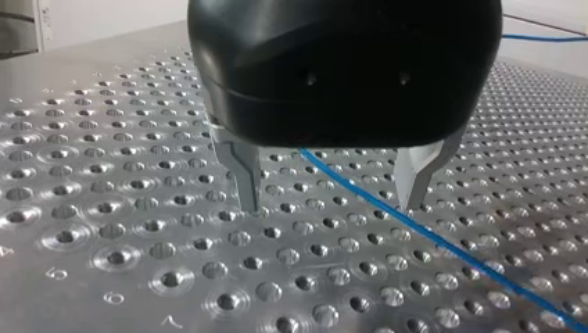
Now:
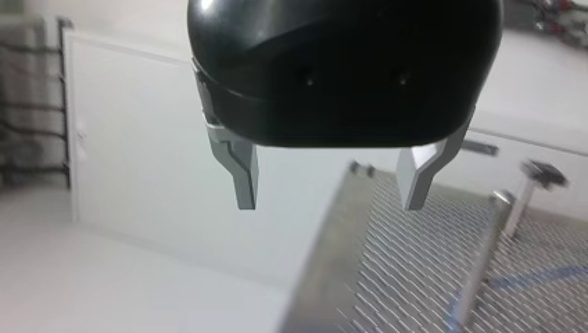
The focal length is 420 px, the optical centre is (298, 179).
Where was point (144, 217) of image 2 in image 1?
hidden
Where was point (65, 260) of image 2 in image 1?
hidden
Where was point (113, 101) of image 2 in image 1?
out of view
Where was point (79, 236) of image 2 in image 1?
hidden
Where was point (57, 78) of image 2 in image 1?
out of view
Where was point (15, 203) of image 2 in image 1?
out of view
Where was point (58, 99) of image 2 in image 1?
out of view
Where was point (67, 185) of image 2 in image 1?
hidden
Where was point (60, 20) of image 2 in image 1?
out of view
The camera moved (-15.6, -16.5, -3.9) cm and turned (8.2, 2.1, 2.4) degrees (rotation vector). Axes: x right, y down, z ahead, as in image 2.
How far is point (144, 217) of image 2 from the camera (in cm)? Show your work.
In image 1: hidden, so can't triangulate
Depth by eye ≈ 153.2 cm
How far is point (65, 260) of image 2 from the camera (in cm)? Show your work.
In image 1: hidden, so can't triangulate
Depth by eye ≈ 142.2 cm
